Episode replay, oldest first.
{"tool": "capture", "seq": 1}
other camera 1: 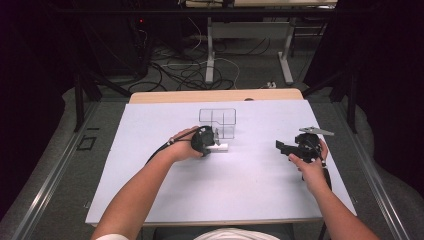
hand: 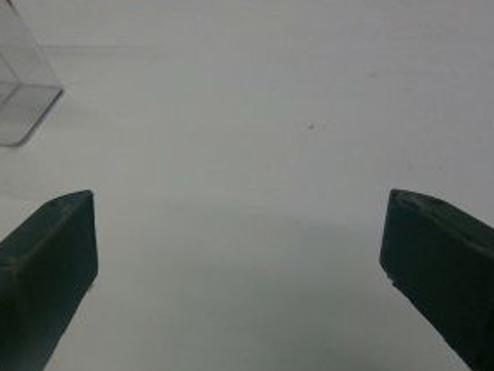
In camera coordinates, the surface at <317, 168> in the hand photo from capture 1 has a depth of 18.9 cm.
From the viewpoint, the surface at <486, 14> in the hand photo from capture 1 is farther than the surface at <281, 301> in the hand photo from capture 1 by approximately 9.4 cm.
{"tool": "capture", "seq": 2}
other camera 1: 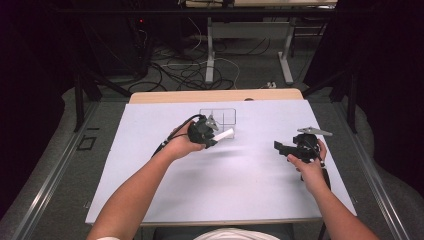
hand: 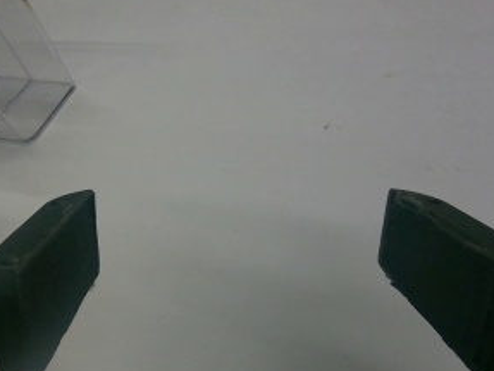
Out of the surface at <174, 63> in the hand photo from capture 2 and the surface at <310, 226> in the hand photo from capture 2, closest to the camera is the surface at <310, 226> in the hand photo from capture 2.
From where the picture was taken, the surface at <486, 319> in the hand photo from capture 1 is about 7.2 cm away.
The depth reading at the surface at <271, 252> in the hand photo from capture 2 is 16.4 cm.
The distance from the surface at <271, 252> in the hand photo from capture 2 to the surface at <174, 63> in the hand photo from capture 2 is 15.7 cm.
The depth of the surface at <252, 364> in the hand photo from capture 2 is 13.8 cm.
